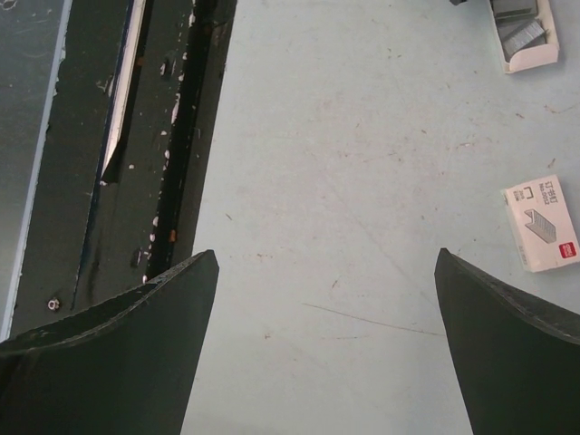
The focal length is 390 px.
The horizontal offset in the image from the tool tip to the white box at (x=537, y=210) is 13 centimeters right.
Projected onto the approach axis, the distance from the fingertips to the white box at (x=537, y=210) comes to 7 centimeters.
